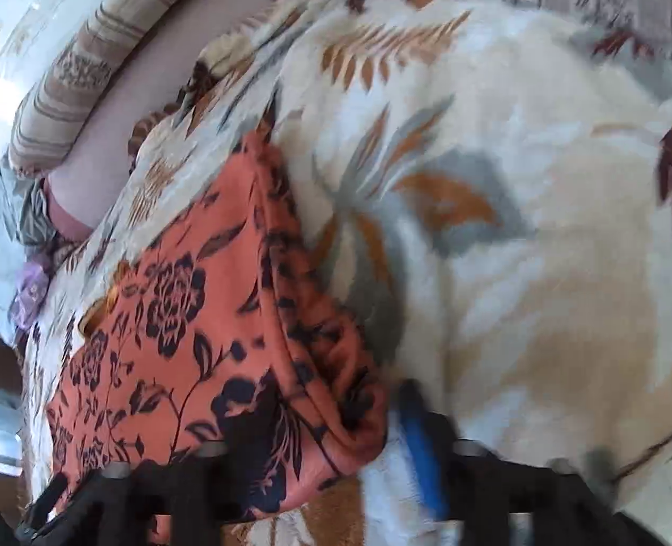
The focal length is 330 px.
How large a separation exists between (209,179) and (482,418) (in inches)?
12.19

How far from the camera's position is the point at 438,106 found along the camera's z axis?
17.6 cm

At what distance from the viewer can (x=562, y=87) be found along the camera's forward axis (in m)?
0.132

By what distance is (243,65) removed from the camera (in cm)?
40.3

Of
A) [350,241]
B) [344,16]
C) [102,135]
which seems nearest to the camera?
[350,241]

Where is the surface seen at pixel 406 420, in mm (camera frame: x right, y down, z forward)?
(23, 47, 96)

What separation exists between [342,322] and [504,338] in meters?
0.067

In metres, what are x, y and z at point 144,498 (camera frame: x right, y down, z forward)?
(-0.049, 0.057, 0.058)

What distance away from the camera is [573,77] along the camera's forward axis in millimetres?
129

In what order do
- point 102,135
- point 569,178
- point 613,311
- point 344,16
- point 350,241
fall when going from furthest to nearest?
point 102,135
point 344,16
point 350,241
point 569,178
point 613,311

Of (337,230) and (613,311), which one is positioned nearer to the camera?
(613,311)

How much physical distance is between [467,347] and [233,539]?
0.573ft

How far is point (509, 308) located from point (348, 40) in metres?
0.297

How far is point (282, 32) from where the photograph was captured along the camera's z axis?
0.380m

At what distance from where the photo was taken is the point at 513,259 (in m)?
0.124

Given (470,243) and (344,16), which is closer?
(470,243)

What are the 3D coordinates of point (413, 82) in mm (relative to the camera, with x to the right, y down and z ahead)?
(54, -133, 196)

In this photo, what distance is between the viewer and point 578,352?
96mm

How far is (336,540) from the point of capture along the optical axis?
0.116 m

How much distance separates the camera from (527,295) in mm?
116

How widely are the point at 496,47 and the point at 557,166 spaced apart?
0.115 m

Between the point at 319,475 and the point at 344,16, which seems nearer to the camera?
the point at 319,475

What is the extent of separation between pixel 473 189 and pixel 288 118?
0.611 feet
